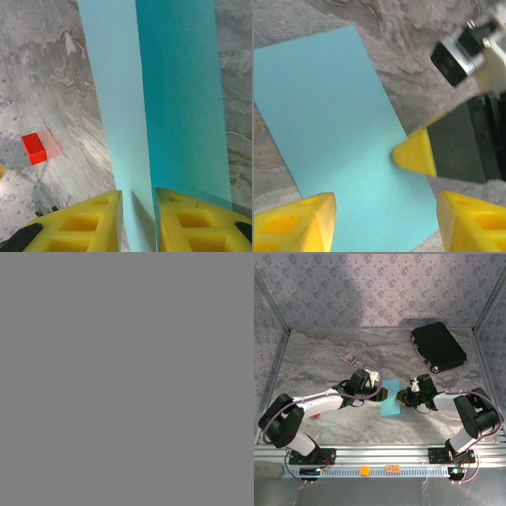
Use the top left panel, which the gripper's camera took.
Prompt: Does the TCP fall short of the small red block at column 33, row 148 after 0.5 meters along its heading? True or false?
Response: False

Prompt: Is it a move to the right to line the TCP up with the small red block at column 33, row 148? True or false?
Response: False

